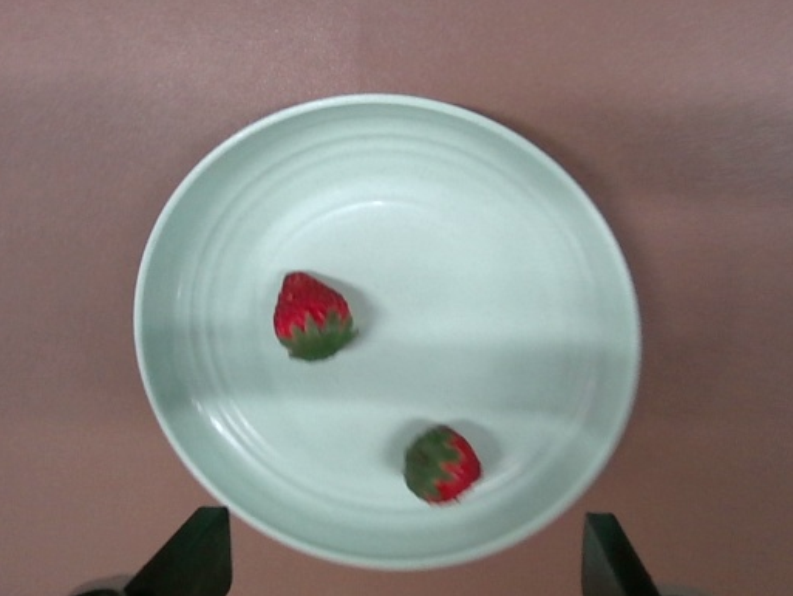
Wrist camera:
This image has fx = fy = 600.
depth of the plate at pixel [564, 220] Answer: 22.3 cm.
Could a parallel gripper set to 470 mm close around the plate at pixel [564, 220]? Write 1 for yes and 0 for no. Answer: 1
